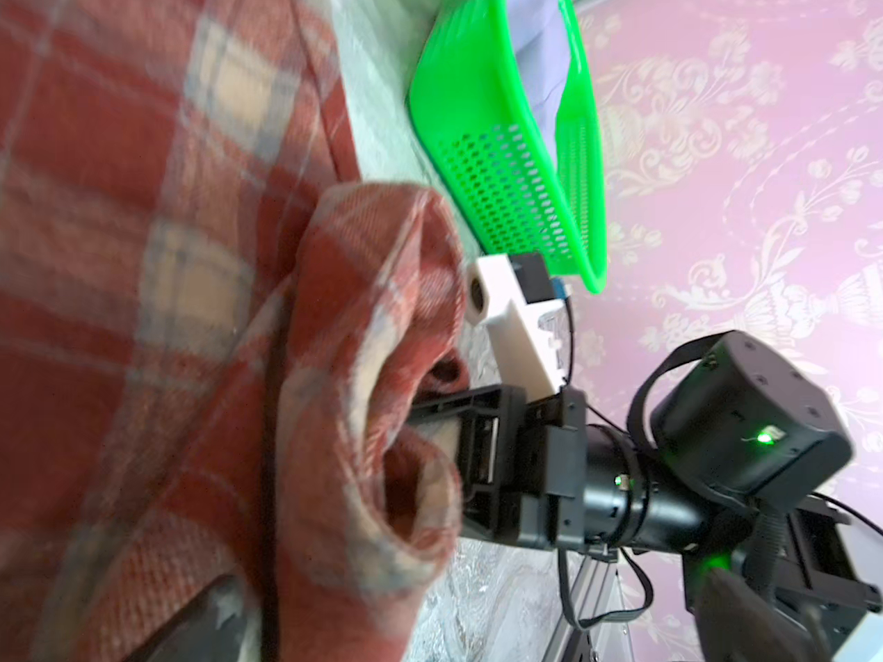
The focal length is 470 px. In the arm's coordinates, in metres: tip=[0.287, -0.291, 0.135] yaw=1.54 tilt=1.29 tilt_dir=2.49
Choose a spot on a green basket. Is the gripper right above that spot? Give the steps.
Green basket: pixel (504, 156)
Where the gripper would land: (125, 583)
Error right in the picture ≈ 0.149 m
Error up in the picture ≈ 0.256 m
Picture right, in the arm's axes = (cos(yaw), sin(yaw)) = (cos(1.54), sin(1.54)) = (0.031, 1.000)
Picture up, in the arm's axes = (-sin(yaw), cos(yaw)) = (-1.000, 0.031)
Move = error right × picture right + error up × picture up = 0.149 × (0.031, 1.000) + 0.256 × (-1.000, 0.031) = (-0.251, 0.157) m
Goal = tip + move = (0.287, -0.291) + (-0.251, 0.157) = (0.036, -0.134) m
Length of the move = √((-0.251)² + 0.157²) = 0.296 m
Lined up (within 0.02 m)? 0.296 ≥ 0.02, so no
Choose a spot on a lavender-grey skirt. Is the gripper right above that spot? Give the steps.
Lavender-grey skirt: pixel (539, 40)
Where the gripper would land: (125, 583)
Error right in the picture ≈ 0.159 m
Error up in the picture ≈ 0.367 m
Picture right, in the arm's axes = (cos(yaw), sin(yaw)) = (cos(1.54), sin(1.54)) = (0.031, 1.000)
Picture up, in the arm's axes = (-sin(yaw), cos(yaw)) = (-1.000, 0.031)
Move = error right × picture right + error up × picture up = 0.159 × (0.031, 1.000) + 0.367 × (-1.000, 0.031) = (-0.362, 0.170) m
Goal = tip + move = (0.287, -0.291) + (-0.362, 0.170) = (-0.075, -0.121) m
Length of the move = √((-0.362)² + 0.170²) = 0.400 m
Lined up (within 0.02 m)? 0.400 ≥ 0.02, so no
